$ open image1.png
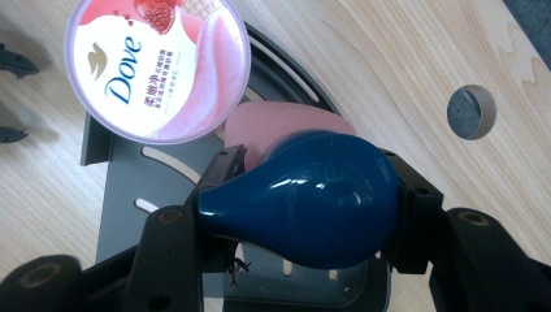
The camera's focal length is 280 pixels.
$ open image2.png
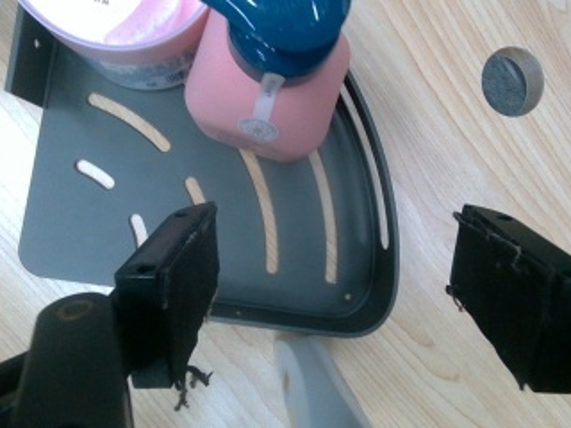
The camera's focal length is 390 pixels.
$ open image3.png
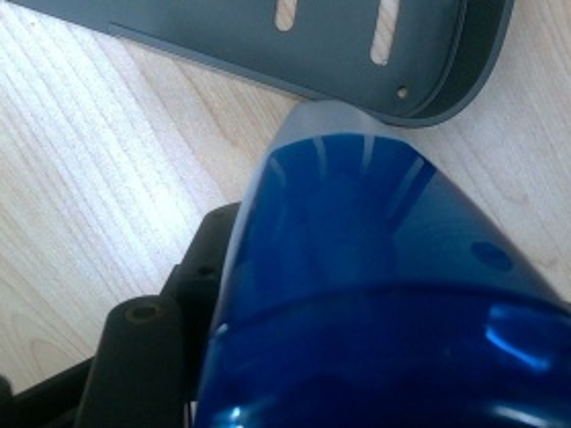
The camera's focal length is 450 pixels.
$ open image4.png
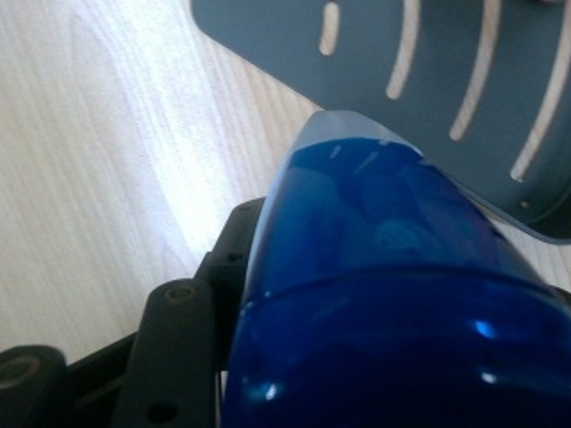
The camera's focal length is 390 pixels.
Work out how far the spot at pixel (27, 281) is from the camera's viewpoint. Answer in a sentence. From the lens, the spot at pixel (27, 281) is about 9.1 inches away.
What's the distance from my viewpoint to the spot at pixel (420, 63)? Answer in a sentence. The spot at pixel (420, 63) lies at roughly 7.7 inches from the camera.
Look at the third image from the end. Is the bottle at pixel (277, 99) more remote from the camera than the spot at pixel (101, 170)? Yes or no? no
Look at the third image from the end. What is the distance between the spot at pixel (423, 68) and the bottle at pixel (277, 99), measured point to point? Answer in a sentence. Measured point to point, the spot at pixel (423, 68) and the bottle at pixel (277, 99) are 6.4 inches apart.
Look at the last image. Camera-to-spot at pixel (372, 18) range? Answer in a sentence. Seen from the camera, the spot at pixel (372, 18) lies at a depth of 7.5 inches.
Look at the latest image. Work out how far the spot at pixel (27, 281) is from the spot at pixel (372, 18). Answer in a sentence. A string stretched from the spot at pixel (27, 281) to the spot at pixel (372, 18) would measure 9.5 inches.
